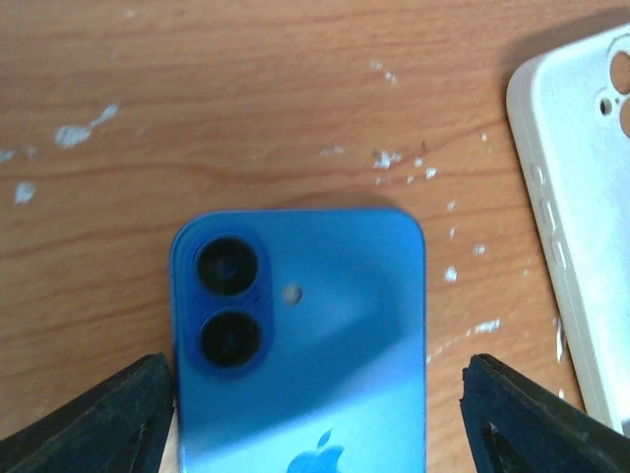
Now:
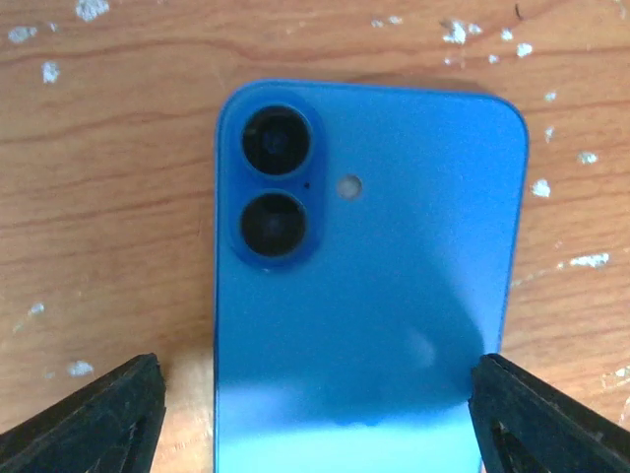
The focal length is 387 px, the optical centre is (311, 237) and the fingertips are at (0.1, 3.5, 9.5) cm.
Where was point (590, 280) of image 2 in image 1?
[489, 341]
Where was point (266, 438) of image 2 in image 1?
out of view
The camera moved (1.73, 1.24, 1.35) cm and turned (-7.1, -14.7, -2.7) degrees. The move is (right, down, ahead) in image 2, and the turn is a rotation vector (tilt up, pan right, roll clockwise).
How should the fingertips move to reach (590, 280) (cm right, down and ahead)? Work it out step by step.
Match in image 1: (489, 341)
Lens distortion: small
With the camera's turn undone = (489, 341) rotated by (7.1, 14.7, 2.7) degrees = (616, 316)
Disparity in y = 316 - 280 = 36 px
Pixels from centre = 316 - 237 = 79 px
Depth = (focal length * move down - pixels from centre * move ahead) / disparity = (387 * 1.24 - 79 * 1.35) / 36 = (479.88 - 106.65) / 36 = 373.23 / 36 = 10.4 cm
Right of the camera = (x - centre x) * depth / focal length = (590 - 311) * 10.4 / 387 = 7.5 cm
Down from the camera = (y - centre y) * depth / focal length = (280 - 237) * 10.4 / 387 = 1.2 cm
From the fingertips = (right, down, depth) - fingertips = (7.5, 1.2, 10.4) - (0.1, 3.5, 9.5) = (7.4, -2.3, 0.9) cm
Between the fingers? no
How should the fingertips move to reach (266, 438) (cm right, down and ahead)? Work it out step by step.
Match in image 1: out of view, so can't triangulate
Depth by eye: about 9.6 cm
Right of the camera = (x - centre x) * depth / focal length = (266 - 311) * 9.6 / 387 = -1.1 cm
Down from the camera = (y - centre y) * depth / focal length = (438 - 237) * 9.6 / 387 = 5.0 cm
From the fingertips = (right, down, depth) - fingertips = (-1.1, 5.0, 9.6) - (0.1, 3.5, 9.5) = (-1.2, 1.5, 0.1) cm
Between the fingers? maybe
